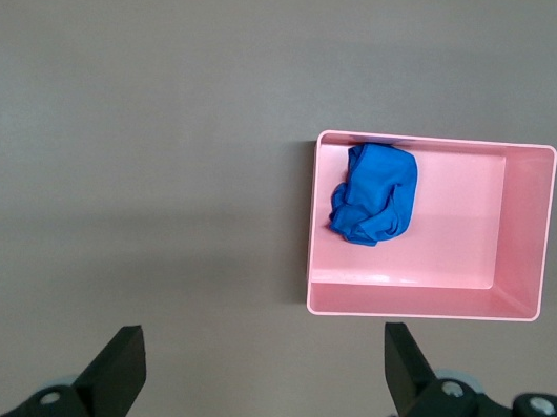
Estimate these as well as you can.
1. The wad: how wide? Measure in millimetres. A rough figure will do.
Just about 115 millimetres.
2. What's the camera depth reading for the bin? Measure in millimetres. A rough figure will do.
Maybe 587 millimetres.
